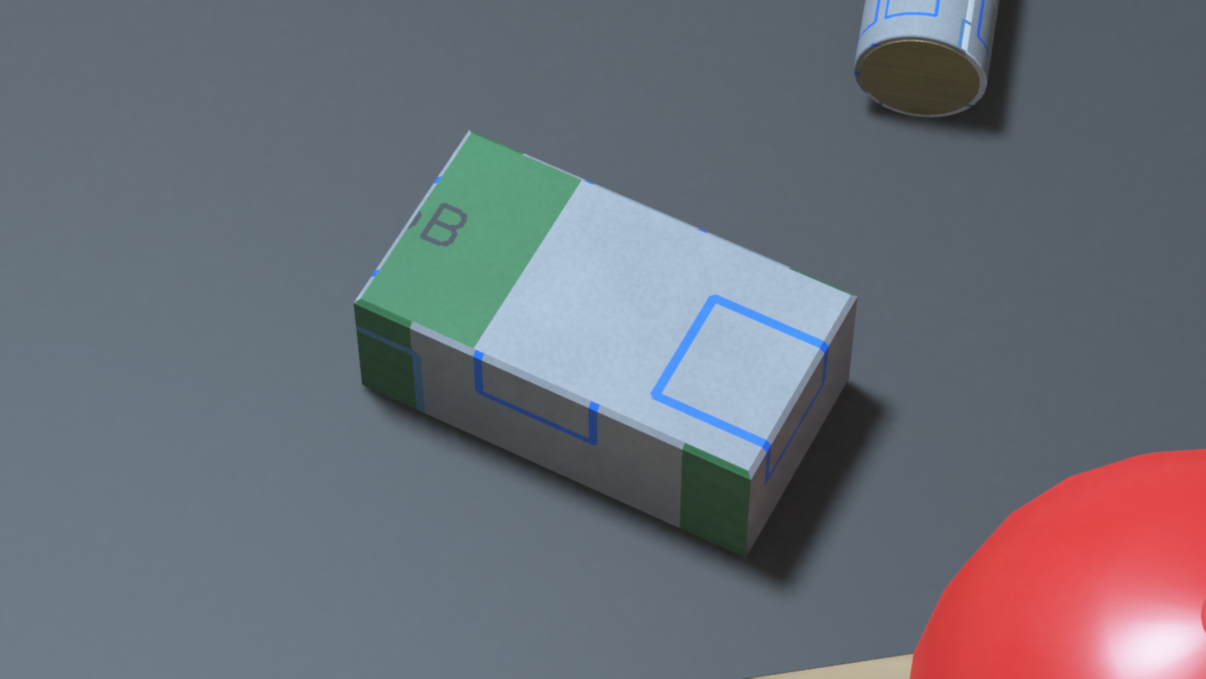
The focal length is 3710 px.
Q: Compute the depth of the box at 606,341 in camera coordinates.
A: around 54.1 centimeters
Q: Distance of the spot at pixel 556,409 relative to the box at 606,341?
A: around 1.2 centimeters
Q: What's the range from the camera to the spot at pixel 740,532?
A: around 54.3 centimeters
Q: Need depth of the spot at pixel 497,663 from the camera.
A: around 53.9 centimeters
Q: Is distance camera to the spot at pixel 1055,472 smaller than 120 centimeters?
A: yes
